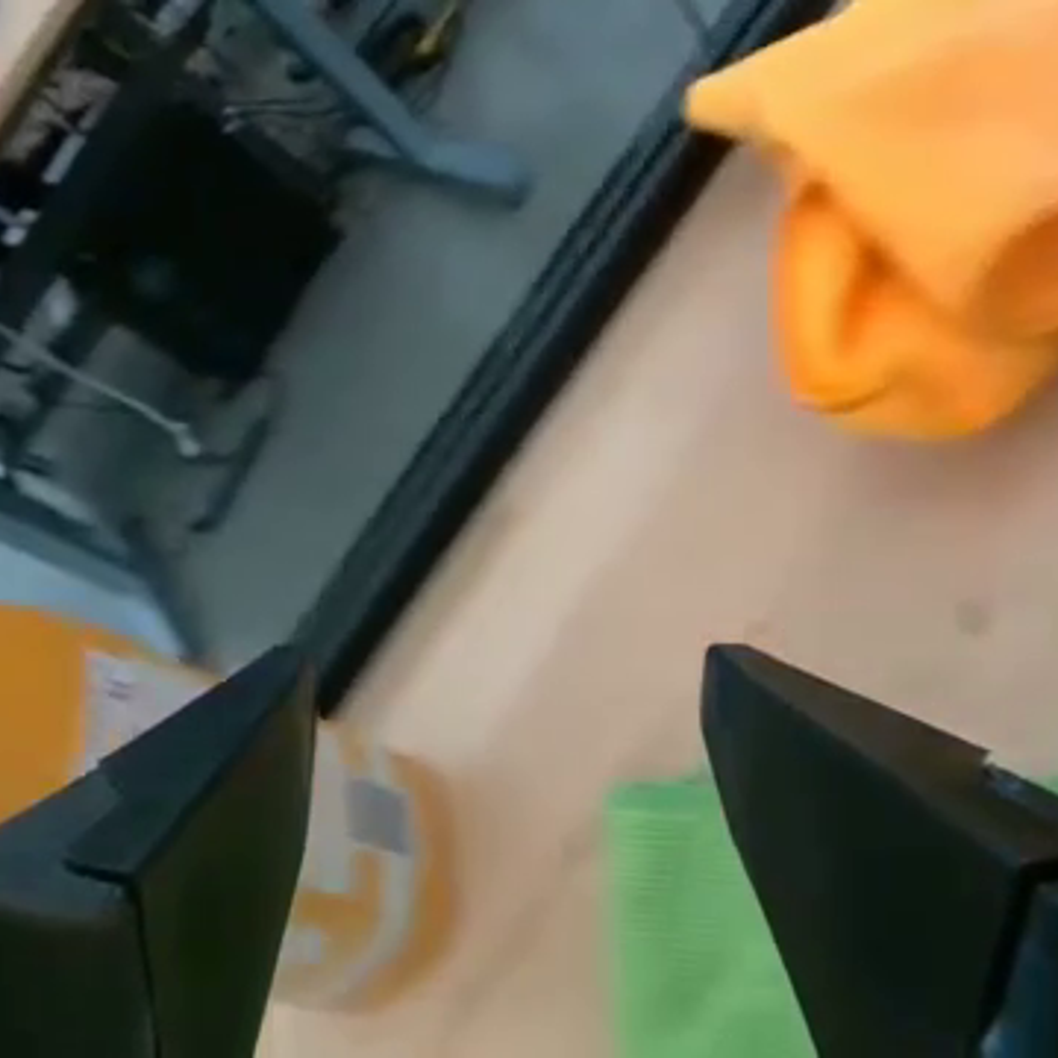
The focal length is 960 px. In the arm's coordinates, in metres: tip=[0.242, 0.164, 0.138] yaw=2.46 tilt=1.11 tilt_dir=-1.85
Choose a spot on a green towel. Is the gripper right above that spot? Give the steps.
Green towel: pixel (703, 994)
Where the gripper would land: (928, 954)
Offset right in the image: about -0.047 m
Offset up in the image: about -0.005 m
Image right, in the arm's axes = (cos(yaw), sin(yaw)) = (cos(2.46), sin(2.46)) = (-0.777, 0.630)
Image up, in the arm's axes = (-sin(yaw), cos(yaw)) = (-0.630, -0.777)
Move = offset right * image right + offset up * image up = -0.047 * (-0.777, 0.630) + (-0.005) * (-0.630, -0.777) = (0.040, -0.026) m
Goal = tip + move = (0.242, 0.164) + (0.040, -0.026) = (0.282, 0.138) m
Distance to move = sqrt(0.040^2 + (-0.026)^2) = 0.048 m
Lined up (within 0.02 m)? 0.048 >= 0.02, so no
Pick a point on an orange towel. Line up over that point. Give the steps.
Orange towel: pixel (1050, 151)
Where the gripper would land: (928, 954)
Offset right in the image: about 0.091 m
Offset up in the image: about 0.153 m
Image right, in the arm's axes = (cos(yaw), sin(yaw)) = (cos(2.46), sin(2.46)) = (-0.777, 0.630)
Image up, in the arm's axes = (-sin(yaw), cos(yaw)) = (-0.630, -0.777)
Move = offset right * image right + offset up * image up = 0.091 * (-0.777, 0.630) + 0.153 * (-0.630, -0.777) = (-0.167, -0.062) m
Goal = tip + move = (0.242, 0.164) + (-0.167, -0.062) = (0.075, 0.102) m
Distance to move = sqrt((-0.167)^2 + (-0.062)^2) = 0.178 m
Lined up before moving (within 0.02 m)? 0.178 >= 0.02, so no
